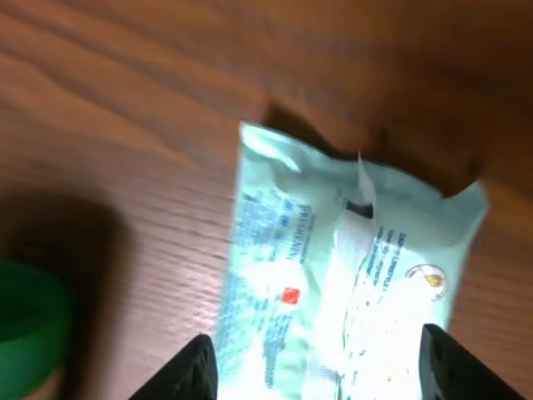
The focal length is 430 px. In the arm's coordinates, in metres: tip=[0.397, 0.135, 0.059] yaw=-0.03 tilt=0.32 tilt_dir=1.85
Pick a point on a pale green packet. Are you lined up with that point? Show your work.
Pale green packet: pixel (353, 238)
Where the gripper would land: (321, 302)
Error right in the picture: about 0.010 m
Error up in the picture: about 0.022 m
Picture right, in the arm's axes = (cos(yaw), sin(yaw)) = (cos(-0.03), sin(-0.03)) = (1.000, -0.030)
Picture up, in the arm's axes = (-sin(yaw), cos(yaw)) = (0.030, 1.000)
Move = error right * picture right + error up * picture up = 0.010 * (1.000, -0.030) + 0.022 * (0.030, 1.000) = (0.011, 0.022) m
New position = tip + move = (0.397, 0.135) + (0.011, 0.022) = (0.408, 0.157) m
Length of the move = sqrt(0.011^2 + 0.022^2) = 0.025 m
Lined up (within 0.02 m)? 0.025 >= 0.02, so no
